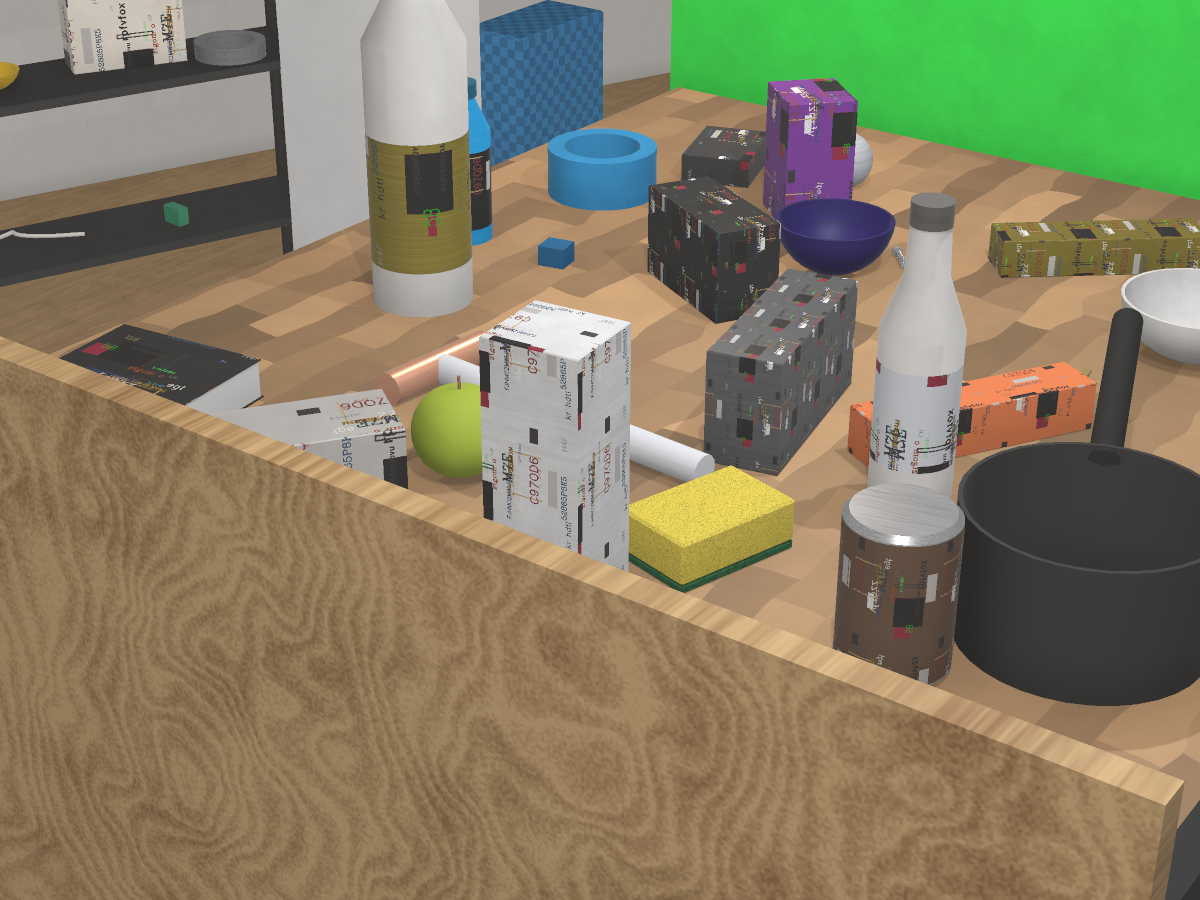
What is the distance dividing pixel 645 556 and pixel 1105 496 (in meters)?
0.31

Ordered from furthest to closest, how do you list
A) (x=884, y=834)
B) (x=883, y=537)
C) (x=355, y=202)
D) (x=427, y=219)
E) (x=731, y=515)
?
(x=355, y=202) > (x=427, y=219) > (x=731, y=515) > (x=883, y=537) > (x=884, y=834)

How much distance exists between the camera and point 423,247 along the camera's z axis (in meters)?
1.72

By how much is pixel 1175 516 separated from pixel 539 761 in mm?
513

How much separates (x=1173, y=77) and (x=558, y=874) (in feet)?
4.10

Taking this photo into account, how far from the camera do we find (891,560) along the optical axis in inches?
47.00

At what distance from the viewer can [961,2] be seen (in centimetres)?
208.8

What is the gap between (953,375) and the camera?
1382mm

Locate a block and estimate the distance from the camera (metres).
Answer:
(556,253), 1.841 metres

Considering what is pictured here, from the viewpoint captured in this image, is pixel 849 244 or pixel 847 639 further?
pixel 849 244

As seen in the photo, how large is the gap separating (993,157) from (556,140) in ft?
1.54

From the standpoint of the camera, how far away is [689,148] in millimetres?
2060

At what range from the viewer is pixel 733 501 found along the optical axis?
54.15 inches

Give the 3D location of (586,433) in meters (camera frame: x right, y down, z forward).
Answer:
(-0.008, -0.010, 1.198)

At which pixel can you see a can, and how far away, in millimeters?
(899,579), 1198 millimeters

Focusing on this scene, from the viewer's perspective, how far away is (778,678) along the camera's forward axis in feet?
2.96

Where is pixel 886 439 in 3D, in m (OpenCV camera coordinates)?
(0.200, -0.007, 1.407)

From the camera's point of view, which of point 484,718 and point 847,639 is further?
point 847,639

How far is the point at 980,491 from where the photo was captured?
51.70 inches
